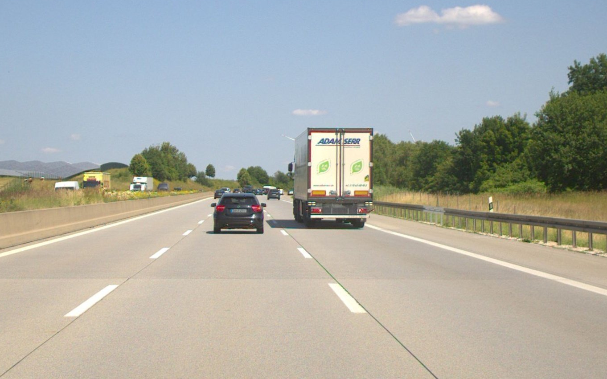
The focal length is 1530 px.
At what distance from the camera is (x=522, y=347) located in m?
15.2

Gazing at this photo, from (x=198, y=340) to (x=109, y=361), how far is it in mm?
2006

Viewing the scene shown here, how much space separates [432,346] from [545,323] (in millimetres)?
3114

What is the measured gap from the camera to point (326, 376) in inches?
498

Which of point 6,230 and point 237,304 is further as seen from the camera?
point 6,230

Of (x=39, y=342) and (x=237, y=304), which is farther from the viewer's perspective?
(x=237, y=304)

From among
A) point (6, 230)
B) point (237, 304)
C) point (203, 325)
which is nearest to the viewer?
point (203, 325)

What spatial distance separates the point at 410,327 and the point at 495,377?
4501 mm

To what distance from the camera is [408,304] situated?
2041 centimetres

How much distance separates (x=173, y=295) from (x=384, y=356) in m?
8.33

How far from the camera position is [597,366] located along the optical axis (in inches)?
535

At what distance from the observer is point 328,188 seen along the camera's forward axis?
59.5m

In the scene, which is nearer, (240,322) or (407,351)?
(407,351)

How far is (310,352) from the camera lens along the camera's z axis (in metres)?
14.6

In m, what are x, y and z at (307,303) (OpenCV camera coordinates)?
(0.05, 1.54, 20.73)

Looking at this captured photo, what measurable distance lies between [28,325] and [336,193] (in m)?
42.5

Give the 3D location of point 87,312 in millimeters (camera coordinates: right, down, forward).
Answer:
(-2681, 1515, 18846)

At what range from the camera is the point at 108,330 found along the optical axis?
1667 cm

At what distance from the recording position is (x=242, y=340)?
51.2ft

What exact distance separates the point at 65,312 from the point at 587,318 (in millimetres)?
6415

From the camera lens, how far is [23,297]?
70.9 ft

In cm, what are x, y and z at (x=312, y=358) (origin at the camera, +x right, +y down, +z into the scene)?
(8, 154, 1402)

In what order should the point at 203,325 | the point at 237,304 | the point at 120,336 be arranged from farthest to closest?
the point at 237,304 → the point at 203,325 → the point at 120,336
